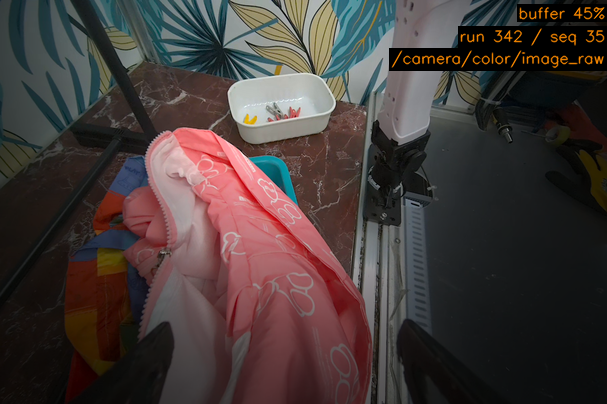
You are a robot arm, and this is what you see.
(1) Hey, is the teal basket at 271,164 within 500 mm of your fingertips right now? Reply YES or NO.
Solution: YES
